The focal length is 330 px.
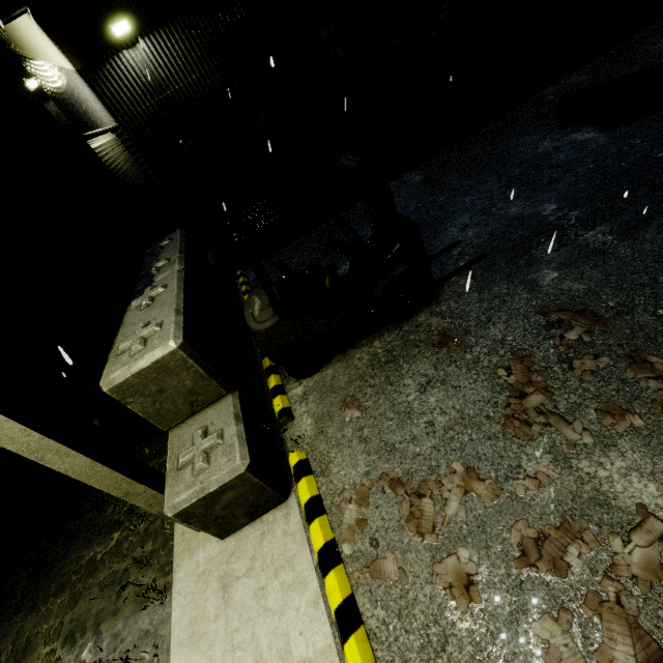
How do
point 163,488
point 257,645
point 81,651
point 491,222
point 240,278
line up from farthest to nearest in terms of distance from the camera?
1. point 240,278
2. point 491,222
3. point 81,651
4. point 163,488
5. point 257,645

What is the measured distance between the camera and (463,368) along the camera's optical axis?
156 inches

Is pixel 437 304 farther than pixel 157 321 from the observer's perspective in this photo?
Yes

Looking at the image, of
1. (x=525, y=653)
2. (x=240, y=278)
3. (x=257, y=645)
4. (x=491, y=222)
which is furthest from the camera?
(x=240, y=278)

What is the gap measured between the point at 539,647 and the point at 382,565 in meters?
1.19

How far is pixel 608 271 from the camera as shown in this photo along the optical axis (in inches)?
160

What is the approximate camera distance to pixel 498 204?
594 cm

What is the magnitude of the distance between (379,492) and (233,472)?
1.48 meters

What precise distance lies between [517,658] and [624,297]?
3.63 metres

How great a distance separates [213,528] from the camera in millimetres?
3602

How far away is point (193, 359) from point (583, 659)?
3878 mm

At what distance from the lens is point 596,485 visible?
2.72 metres

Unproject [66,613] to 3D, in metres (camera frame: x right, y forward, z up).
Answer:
(-3.61, 4.52, -3.85)

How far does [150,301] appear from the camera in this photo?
14.1ft

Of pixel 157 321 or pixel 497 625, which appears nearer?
pixel 497 625

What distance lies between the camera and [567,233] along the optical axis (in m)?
4.78

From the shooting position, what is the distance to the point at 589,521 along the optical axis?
2.59 m

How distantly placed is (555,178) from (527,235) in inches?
64.7

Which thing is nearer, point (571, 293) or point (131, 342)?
point (131, 342)

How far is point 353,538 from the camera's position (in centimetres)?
320

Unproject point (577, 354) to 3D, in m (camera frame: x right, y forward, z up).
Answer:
(2.61, 3.52, -0.25)

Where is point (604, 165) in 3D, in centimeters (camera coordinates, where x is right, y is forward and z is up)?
(451, 548, 275)

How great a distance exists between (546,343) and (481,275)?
1.53m
